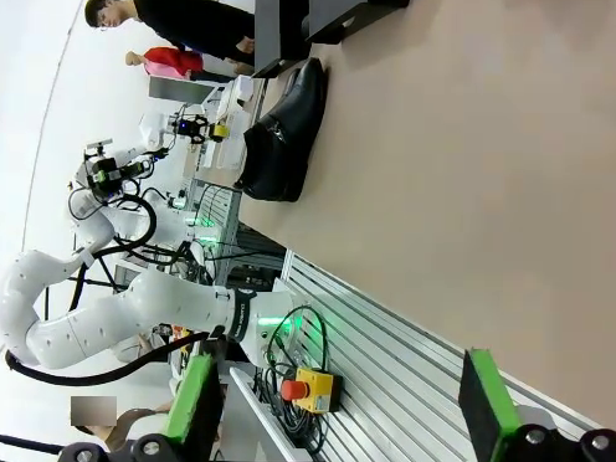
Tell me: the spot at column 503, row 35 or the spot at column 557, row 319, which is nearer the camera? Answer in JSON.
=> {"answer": "spot at column 557, row 319"}
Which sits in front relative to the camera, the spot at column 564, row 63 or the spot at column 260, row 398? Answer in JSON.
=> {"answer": "spot at column 564, row 63"}
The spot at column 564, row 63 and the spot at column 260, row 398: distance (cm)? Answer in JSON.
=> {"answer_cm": 103.6}
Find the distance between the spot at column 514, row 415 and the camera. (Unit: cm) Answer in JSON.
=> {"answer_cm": 9.7}
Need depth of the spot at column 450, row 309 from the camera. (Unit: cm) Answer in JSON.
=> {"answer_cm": 38.8}
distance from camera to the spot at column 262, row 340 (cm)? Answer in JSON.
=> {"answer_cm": 102.3}
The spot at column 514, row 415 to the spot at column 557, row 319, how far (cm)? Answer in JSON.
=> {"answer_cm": 22.0}
